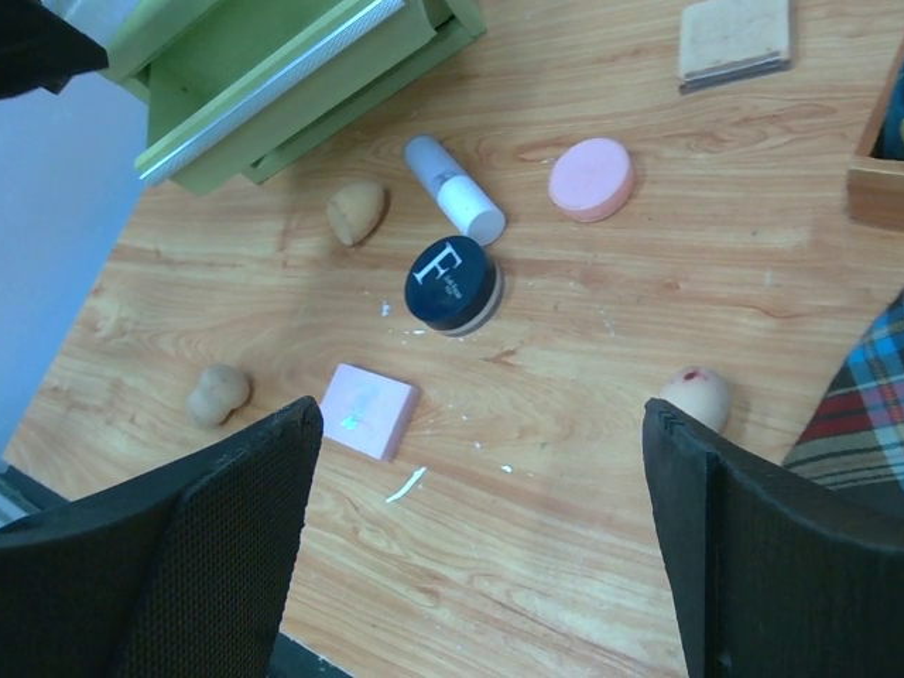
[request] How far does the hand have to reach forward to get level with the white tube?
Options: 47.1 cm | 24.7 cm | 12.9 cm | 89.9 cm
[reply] 24.7 cm
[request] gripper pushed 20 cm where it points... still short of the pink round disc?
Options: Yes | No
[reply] Yes
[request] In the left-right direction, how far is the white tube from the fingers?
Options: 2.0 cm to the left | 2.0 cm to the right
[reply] 2.0 cm to the left
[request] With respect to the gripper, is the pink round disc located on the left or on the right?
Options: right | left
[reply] right
